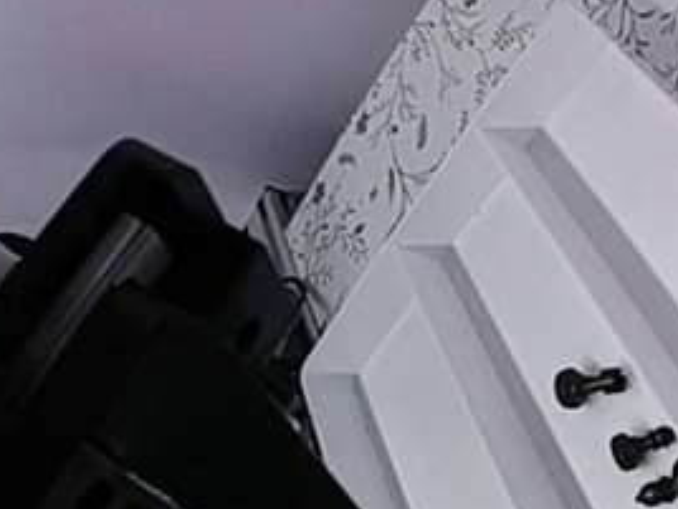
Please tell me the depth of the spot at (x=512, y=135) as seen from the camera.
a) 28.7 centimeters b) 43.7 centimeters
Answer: b) 43.7 centimeters
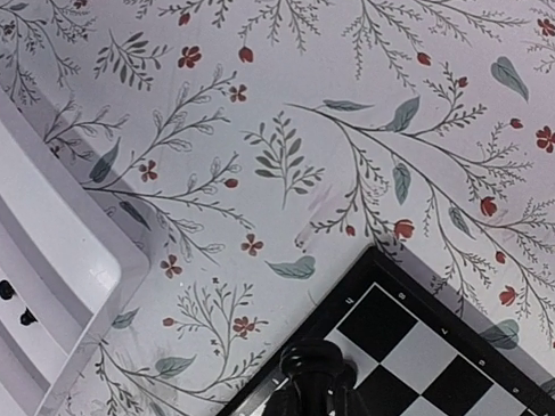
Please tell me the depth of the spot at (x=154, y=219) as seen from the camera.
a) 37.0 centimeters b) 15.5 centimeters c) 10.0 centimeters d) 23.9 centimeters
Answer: d) 23.9 centimeters
